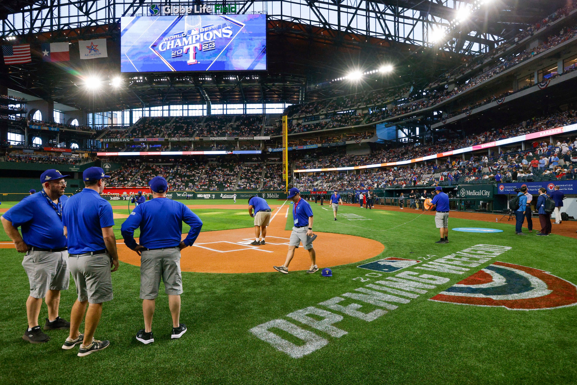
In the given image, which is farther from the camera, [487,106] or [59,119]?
[59,119]

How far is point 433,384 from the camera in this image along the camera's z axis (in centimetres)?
282

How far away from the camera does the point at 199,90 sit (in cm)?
6188

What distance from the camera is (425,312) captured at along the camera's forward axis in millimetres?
4488

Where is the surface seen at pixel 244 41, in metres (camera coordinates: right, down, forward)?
(-6.50, -22.16, 42.72)

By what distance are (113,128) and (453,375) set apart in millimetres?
82566

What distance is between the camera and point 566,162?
19.6 m

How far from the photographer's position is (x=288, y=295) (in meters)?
5.41

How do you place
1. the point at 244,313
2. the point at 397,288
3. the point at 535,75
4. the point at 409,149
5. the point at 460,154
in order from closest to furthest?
the point at 244,313 → the point at 397,288 → the point at 535,75 → the point at 460,154 → the point at 409,149

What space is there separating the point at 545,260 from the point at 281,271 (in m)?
7.05

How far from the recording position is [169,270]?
377cm

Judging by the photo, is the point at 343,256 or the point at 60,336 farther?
the point at 343,256

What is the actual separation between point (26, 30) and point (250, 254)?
58.4 meters

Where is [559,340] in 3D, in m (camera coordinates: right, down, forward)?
(3.36, 1.84, 3.62)

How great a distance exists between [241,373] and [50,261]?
2932 mm

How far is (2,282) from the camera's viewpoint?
627 centimetres

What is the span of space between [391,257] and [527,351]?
516 centimetres

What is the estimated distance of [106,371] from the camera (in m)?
3.07

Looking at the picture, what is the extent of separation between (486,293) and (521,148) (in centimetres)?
3641

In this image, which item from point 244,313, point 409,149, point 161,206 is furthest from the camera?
point 409,149

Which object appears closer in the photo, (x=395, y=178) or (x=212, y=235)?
(x=212, y=235)

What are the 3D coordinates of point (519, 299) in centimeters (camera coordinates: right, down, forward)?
(400, 184, 505)

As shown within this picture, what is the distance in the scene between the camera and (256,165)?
213 feet
